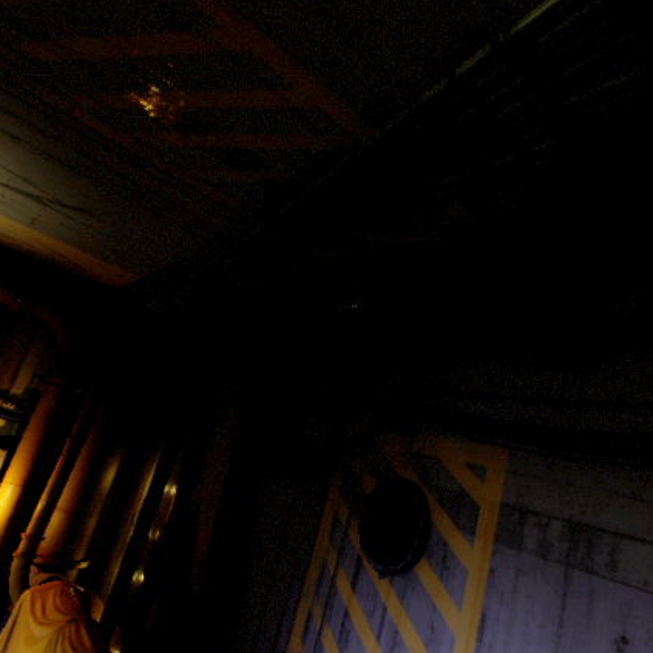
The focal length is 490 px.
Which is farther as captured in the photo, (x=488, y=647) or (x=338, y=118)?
(x=488, y=647)

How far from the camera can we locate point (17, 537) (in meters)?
8.79

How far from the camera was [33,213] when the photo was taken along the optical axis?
21.8ft

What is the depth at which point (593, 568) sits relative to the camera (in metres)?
3.02

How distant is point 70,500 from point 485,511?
7356 mm

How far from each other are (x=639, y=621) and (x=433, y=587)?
1.55m

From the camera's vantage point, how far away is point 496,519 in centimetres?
367

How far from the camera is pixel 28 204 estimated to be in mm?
6359

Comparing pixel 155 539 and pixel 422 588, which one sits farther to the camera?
pixel 155 539

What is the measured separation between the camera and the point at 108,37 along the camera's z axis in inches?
122

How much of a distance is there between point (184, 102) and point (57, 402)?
6.85 metres

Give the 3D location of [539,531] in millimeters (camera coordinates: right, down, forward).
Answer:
(1536, 1468, 3378)

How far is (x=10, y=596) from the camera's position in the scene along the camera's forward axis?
8360 mm

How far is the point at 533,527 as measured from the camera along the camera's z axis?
3.42 metres

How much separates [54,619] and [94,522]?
2137 millimetres

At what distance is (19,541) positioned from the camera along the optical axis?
879 centimetres

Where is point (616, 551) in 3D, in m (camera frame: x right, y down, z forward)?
(1.85, 1.43, 2.95)

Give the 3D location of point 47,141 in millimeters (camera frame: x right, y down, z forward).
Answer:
(-2437, -1631, 4621)

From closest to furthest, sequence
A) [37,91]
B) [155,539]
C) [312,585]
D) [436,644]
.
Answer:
[436,644], [37,91], [312,585], [155,539]

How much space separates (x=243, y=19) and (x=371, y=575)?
4.32 meters

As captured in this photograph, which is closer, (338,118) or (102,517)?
(338,118)

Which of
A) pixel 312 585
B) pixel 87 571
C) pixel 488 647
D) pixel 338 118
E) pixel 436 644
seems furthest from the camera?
pixel 87 571

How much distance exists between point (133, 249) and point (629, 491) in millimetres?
6266
